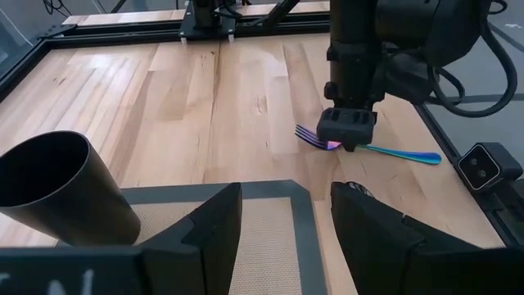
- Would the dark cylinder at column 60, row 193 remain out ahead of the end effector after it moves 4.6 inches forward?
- nope
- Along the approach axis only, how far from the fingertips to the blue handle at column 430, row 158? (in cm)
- 24 centimeters
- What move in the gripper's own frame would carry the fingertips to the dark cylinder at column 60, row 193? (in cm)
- left: 16 centimeters, down: 4 centimeters and forward: 7 centimeters
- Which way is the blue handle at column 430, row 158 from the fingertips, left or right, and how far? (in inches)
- right: 9 inches
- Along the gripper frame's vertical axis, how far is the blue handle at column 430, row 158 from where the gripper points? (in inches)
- down: 3 inches
